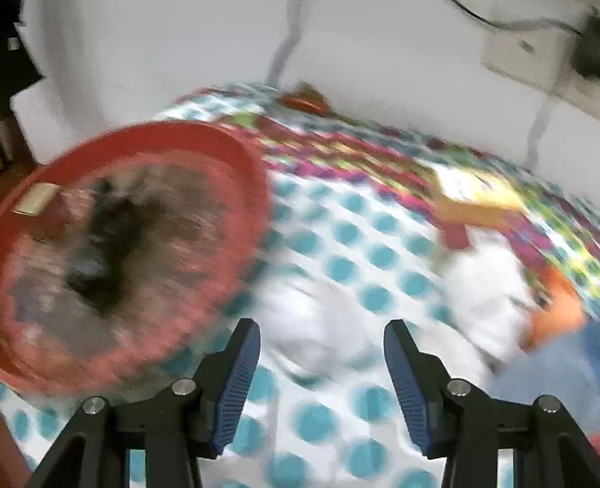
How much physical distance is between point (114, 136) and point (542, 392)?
1.553ft

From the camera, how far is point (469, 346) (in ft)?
0.52

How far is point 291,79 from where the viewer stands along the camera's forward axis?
0.43 meters

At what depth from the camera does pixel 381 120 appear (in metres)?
0.41

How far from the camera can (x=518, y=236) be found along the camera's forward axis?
25.6 cm

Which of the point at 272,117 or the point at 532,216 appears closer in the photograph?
the point at 532,216

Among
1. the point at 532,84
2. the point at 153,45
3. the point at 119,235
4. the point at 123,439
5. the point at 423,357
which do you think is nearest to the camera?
the point at 123,439

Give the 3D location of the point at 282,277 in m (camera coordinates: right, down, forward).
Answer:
(-0.013, 0.024, 0.228)

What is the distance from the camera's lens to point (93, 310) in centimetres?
20.8

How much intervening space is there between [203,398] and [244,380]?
0.02 meters

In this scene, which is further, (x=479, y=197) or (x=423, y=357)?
(x=479, y=197)

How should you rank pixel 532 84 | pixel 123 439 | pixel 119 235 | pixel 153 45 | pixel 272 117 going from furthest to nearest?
pixel 153 45 → pixel 272 117 → pixel 532 84 → pixel 119 235 → pixel 123 439

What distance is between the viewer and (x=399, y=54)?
0.33m

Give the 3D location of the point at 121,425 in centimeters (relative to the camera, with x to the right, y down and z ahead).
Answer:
(-4.9, 4.8, 6.5)

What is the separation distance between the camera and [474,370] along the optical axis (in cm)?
14.6

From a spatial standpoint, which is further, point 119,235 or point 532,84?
point 532,84

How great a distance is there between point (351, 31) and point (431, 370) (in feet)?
1.32

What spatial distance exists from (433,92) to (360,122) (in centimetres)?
10.9

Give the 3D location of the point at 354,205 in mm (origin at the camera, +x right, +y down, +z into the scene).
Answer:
(49, -35, 282)

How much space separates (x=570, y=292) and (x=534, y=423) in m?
0.15

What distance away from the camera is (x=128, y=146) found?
1.150ft

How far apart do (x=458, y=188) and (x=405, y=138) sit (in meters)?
0.14

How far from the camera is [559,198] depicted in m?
0.30
